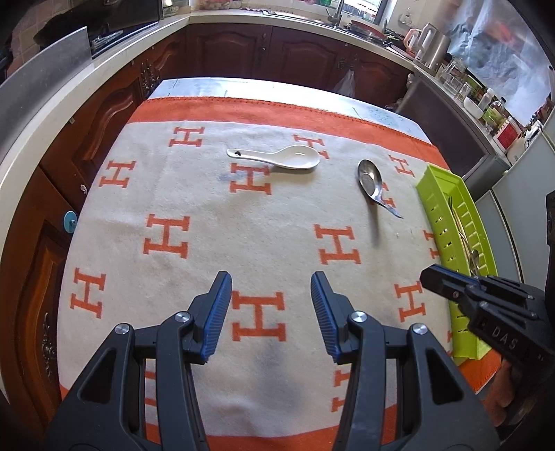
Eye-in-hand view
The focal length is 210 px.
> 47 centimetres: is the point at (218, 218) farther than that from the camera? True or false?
False
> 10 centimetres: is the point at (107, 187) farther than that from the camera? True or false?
True
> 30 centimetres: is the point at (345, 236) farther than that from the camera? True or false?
False
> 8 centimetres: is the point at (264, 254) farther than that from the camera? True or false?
True
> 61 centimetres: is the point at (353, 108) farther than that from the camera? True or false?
False
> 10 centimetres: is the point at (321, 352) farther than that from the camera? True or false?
True
